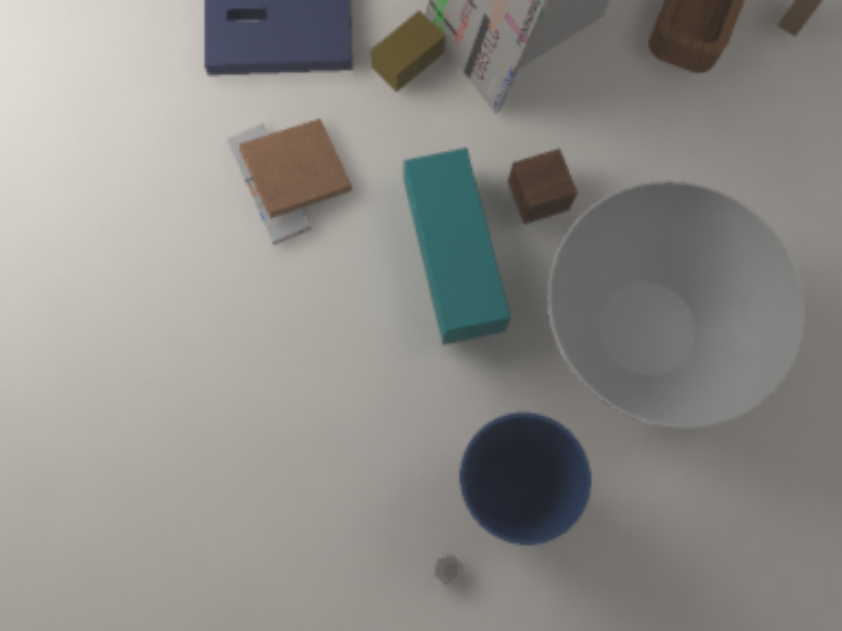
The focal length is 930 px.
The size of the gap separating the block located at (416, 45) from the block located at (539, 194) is 12 centimetres.
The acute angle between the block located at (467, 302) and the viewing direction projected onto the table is 16°.
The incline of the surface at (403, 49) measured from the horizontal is 1°.
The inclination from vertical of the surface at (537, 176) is 90°.
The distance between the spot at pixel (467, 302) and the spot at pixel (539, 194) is 10 centimetres.
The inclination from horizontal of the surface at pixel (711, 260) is 53°.
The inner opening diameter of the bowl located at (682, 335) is 17 centimetres.
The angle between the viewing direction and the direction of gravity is 15°.
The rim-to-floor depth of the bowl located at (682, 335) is 8 centimetres.
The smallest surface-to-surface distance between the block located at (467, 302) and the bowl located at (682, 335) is 3 centimetres.
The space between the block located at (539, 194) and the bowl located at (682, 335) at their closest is 4 centimetres.
